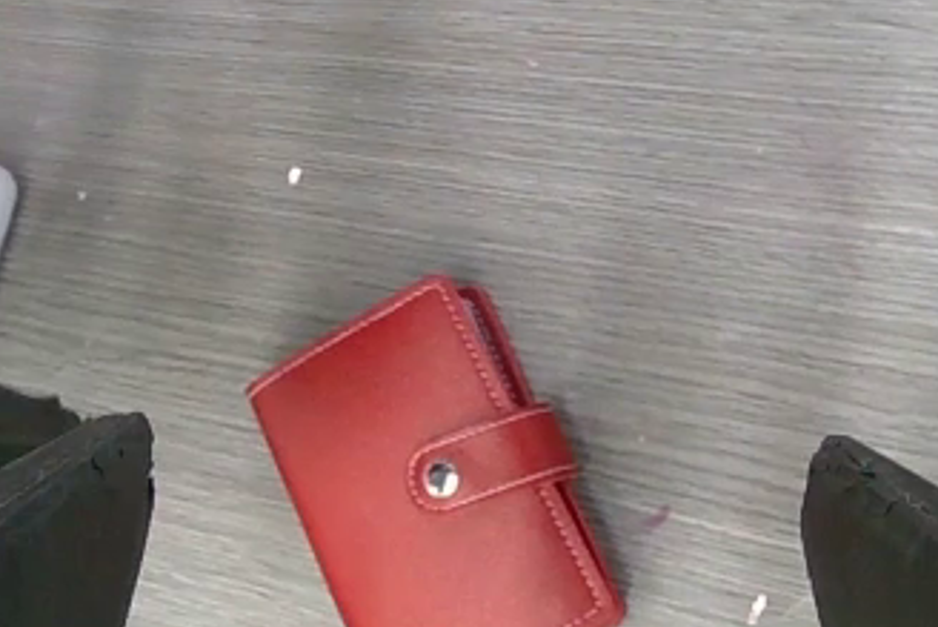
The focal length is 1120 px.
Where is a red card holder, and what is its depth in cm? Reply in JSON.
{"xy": [424, 465], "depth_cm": 29.9}
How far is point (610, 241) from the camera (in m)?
0.311
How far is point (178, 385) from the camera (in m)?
0.355
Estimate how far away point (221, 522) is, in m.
0.347
